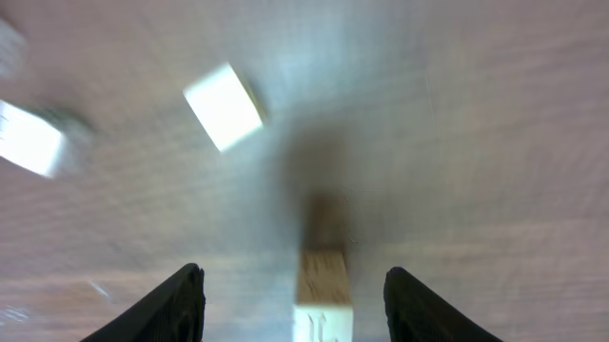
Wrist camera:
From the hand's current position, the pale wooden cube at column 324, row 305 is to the right.
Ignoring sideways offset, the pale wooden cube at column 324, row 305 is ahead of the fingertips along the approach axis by 4.5 cm.
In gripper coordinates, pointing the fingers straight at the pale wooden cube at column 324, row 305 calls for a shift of 1.2 cm right and 6.1 cm down.
